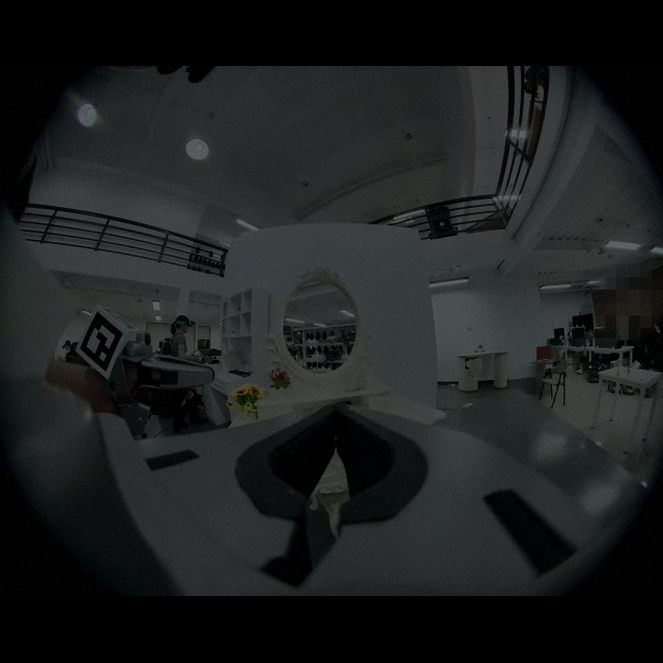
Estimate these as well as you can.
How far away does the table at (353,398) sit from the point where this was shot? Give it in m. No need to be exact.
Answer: 0.8 metres
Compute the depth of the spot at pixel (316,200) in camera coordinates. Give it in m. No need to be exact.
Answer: 4.4 metres
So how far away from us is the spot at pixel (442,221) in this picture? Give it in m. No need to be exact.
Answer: 2.4 metres
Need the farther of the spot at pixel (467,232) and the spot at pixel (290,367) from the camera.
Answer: The spot at pixel (467,232)
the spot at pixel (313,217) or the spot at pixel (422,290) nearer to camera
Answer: The spot at pixel (422,290)
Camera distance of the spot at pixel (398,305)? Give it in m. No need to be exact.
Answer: 1.1 metres
